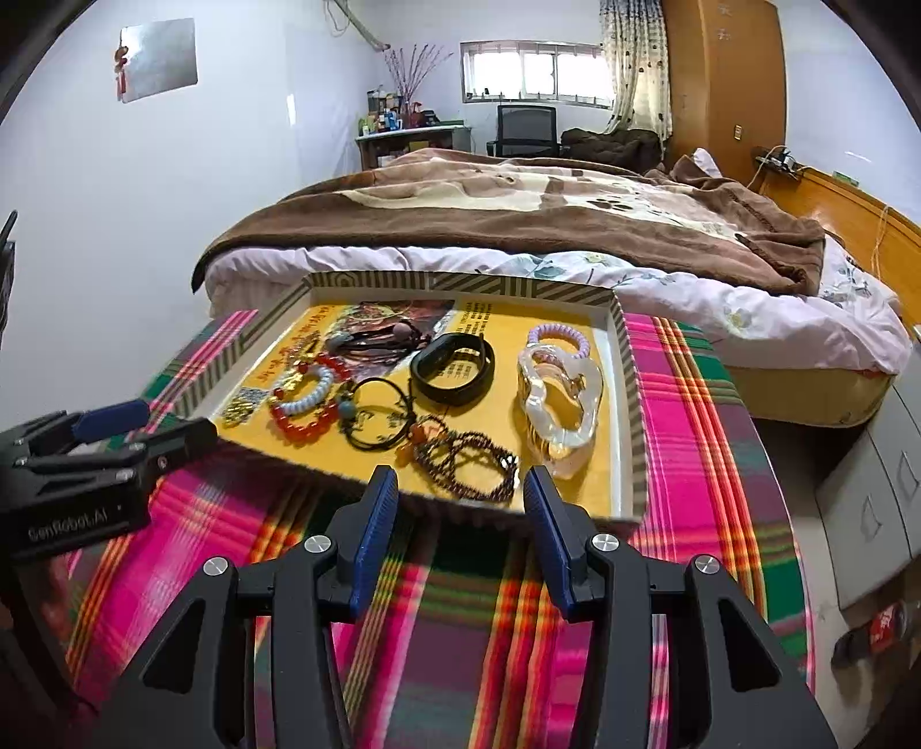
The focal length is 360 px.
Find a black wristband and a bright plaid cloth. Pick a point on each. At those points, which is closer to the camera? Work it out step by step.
Black wristband: pixel (433, 357), depth: about 26.0 cm
Bright plaid cloth: pixel (461, 654), depth: about 12.9 cm
Compare the depths: 12.9 < 26.0
Closer: bright plaid cloth
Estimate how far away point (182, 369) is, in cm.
30.9
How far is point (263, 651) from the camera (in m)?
0.123
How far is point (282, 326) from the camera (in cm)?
33.4
